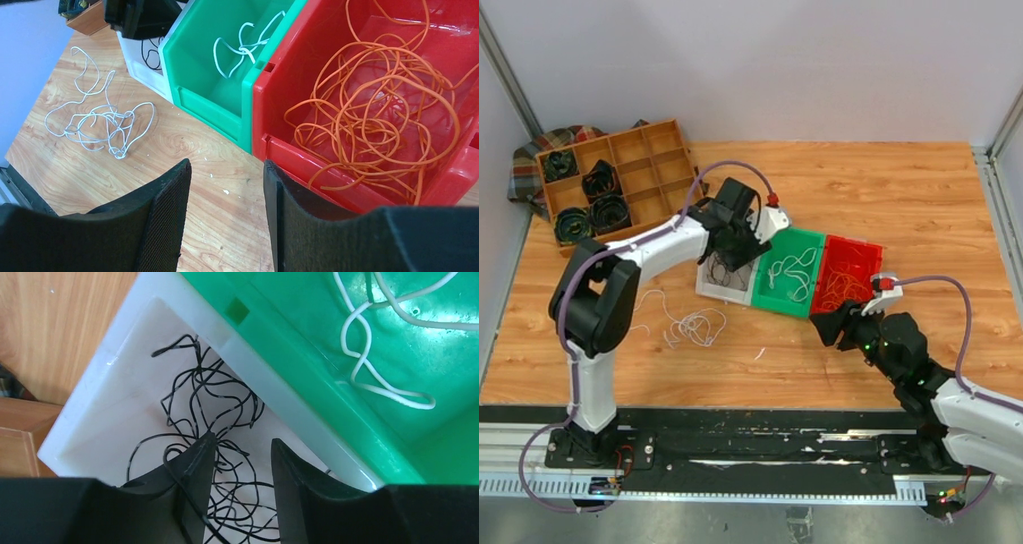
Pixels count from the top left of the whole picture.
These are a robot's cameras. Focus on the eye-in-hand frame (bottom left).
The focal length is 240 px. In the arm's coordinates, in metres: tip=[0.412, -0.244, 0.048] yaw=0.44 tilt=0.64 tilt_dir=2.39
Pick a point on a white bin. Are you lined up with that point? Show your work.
White bin: pixel (96, 402)
Spot straight below the gripper: (252, 428)
Gap right in the picture ≈ -0.056 m
Gap up in the picture ≈ 0.031 m
Picture right, in the arm's axes = (cos(yaw), sin(yaw)) = (cos(0.44), sin(0.44)) = (0.905, 0.426)
Picture up, in the arm's axes = (-sin(yaw), cos(yaw)) = (-0.426, 0.905)
Move = gap right × picture right + gap up × picture up = -0.056 × (0.905, 0.426) + 0.031 × (-0.426, 0.905) = (-0.064, 0.004) m
Goal = tip + move = (0.412, -0.244) + (-0.064, 0.004) = (0.348, -0.240) m
Length of the move = √((-0.064)² + 0.004²) = 0.064 m
Lined up (within 0.02 m)? 0.064 ≥ 0.02, so no
